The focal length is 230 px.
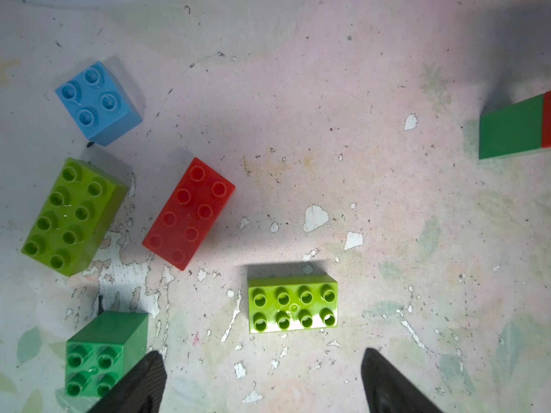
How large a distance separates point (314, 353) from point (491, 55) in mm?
253

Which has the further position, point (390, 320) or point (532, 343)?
point (532, 343)

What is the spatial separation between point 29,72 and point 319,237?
22.2cm

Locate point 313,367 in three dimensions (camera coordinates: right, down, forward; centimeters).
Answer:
(3.0, 12.1, 18.0)

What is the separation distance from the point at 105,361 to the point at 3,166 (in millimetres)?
139

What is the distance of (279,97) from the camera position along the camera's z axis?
17.0 cm

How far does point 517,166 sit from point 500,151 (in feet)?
0.131

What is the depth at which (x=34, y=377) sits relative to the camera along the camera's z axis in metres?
0.150

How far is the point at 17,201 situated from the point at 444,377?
35.1cm

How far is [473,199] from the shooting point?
0.640ft

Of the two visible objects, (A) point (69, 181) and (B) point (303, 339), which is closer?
(A) point (69, 181)

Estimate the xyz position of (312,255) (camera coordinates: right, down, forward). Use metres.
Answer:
(0.028, 0.036, 0.177)

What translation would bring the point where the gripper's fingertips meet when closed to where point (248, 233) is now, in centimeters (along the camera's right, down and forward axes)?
(-1.5, -3.6, 7.8)

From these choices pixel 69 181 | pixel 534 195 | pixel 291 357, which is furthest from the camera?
pixel 534 195

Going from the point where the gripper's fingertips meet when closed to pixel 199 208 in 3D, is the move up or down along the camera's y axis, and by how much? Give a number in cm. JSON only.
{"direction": "up", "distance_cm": 5.5}

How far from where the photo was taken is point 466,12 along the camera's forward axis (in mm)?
188

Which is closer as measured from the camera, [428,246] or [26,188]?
[26,188]

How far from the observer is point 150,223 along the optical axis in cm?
15.9

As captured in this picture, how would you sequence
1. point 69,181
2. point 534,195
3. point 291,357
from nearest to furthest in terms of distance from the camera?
point 69,181, point 291,357, point 534,195

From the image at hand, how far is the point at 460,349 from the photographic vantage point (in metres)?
0.199

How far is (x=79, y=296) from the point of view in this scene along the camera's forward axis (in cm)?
15.3

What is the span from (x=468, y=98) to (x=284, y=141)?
0.146 meters

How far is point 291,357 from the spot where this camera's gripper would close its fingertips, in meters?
0.103

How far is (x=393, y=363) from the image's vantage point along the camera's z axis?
0.190m

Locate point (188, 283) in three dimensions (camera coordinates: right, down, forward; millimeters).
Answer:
(-64, 54, 164)

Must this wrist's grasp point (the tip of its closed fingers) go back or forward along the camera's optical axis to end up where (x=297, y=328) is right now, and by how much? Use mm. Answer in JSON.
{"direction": "forward", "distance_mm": 66}

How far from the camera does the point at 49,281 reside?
5.92 inches
